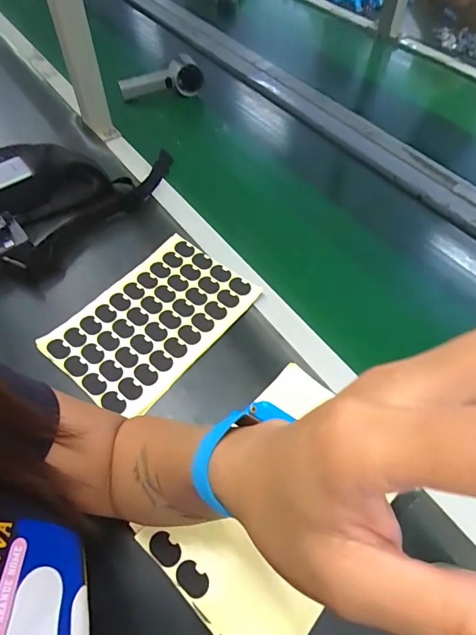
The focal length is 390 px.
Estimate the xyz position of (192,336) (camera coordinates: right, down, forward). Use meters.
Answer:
(-0.052, 0.022, 0.454)

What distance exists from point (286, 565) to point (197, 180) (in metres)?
0.73

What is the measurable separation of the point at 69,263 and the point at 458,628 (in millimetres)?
524

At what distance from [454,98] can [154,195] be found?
675 mm

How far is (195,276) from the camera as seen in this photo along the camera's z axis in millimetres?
504

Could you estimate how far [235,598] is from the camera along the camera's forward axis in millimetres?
318

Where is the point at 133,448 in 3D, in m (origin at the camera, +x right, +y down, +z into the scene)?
(-0.073, 0.091, 0.275)

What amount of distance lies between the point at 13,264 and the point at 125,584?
384 mm

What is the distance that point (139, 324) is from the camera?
1.532 feet

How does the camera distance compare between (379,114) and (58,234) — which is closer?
(58,234)

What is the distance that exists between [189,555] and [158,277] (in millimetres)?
309

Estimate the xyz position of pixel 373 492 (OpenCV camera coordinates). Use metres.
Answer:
(0.034, 0.043, 0.098)

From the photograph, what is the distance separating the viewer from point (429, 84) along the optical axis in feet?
2.71

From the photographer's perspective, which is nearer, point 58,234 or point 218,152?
point 58,234

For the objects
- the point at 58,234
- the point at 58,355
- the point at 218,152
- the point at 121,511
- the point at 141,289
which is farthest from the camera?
the point at 218,152

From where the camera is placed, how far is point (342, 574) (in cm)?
10.3

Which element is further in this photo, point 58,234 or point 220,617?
point 58,234

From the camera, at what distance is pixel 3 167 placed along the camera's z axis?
557 mm

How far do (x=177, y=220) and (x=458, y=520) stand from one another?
479mm

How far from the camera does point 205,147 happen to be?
779 millimetres

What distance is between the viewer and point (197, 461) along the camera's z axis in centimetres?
19.0

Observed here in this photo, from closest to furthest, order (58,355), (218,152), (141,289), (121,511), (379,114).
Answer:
(121,511) → (58,355) → (141,289) → (218,152) → (379,114)

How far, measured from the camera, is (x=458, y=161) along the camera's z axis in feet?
3.14
